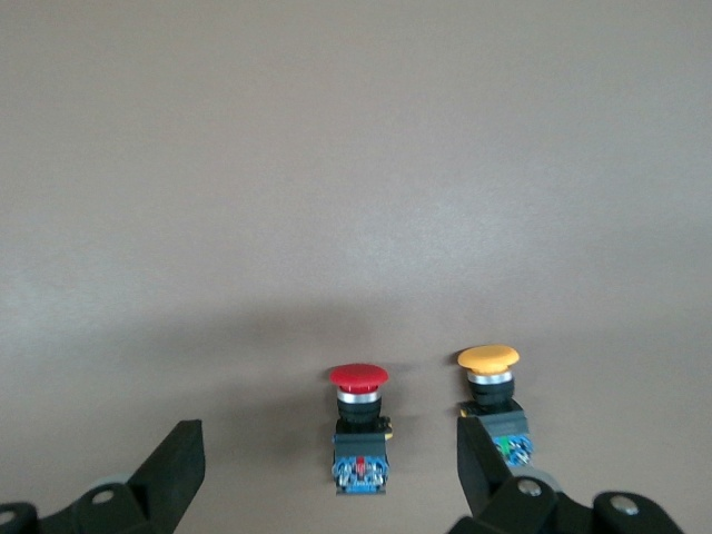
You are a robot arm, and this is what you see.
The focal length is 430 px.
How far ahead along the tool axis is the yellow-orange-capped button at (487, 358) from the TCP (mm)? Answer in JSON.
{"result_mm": 109}
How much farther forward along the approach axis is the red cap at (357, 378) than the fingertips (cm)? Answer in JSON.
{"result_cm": 11}
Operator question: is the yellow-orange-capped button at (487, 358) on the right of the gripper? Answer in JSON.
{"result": true}
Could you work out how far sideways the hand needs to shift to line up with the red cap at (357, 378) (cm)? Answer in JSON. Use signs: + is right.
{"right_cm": 1}
